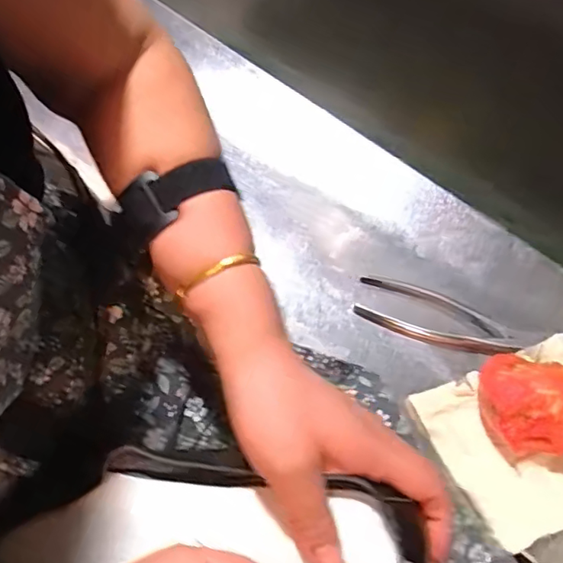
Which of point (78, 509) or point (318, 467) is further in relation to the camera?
point (78, 509)

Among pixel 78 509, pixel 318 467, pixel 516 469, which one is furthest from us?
pixel 516 469

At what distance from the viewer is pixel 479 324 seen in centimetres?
50.0

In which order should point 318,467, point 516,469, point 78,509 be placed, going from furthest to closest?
point 516,469
point 78,509
point 318,467

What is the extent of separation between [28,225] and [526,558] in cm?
41.3

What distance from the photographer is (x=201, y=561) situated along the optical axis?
10.87 inches

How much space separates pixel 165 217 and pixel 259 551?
18.7 cm

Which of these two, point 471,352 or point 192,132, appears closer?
point 192,132

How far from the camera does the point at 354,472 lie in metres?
0.28

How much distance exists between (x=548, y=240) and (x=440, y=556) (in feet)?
1.17

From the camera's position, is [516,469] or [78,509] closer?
[78,509]

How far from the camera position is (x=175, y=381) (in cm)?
39.4

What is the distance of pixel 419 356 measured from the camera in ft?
1.61

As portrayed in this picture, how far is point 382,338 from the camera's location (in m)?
0.49

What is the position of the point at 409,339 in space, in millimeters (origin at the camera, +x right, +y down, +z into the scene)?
(106, 48, 495)

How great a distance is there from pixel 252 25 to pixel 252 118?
0.27 m

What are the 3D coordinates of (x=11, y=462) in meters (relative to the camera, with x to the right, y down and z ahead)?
(-0.170, 0.113, 0.329)

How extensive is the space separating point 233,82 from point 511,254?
33.2cm

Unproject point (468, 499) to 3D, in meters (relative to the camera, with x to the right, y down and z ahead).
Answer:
(0.134, 0.160, 0.437)

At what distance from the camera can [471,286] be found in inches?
20.06

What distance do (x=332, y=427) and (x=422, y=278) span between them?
262 mm

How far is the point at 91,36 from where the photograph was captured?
0.29m

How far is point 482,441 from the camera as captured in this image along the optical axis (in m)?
0.46
